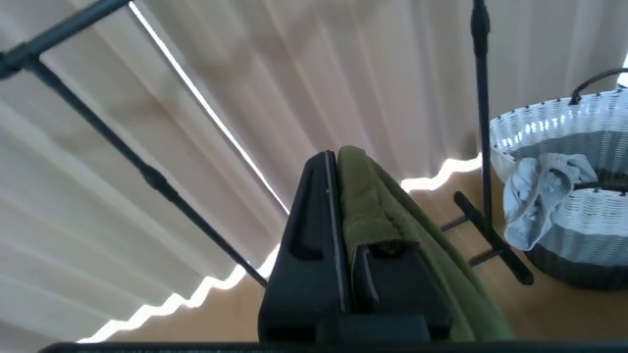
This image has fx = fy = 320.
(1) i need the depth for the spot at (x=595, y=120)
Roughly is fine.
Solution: 81 cm.
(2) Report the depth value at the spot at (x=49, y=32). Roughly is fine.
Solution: 45 cm.
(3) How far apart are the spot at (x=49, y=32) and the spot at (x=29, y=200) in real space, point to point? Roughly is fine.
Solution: 72 cm.
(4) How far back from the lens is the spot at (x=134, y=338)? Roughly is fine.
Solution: 141 cm.
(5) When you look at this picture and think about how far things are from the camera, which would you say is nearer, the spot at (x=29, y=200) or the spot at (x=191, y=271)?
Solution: The spot at (x=29, y=200).
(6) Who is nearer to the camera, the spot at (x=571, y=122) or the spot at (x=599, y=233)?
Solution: The spot at (x=599, y=233).
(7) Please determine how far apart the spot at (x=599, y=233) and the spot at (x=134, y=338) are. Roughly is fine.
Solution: 168 cm.
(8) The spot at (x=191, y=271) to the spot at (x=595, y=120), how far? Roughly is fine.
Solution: 143 cm.
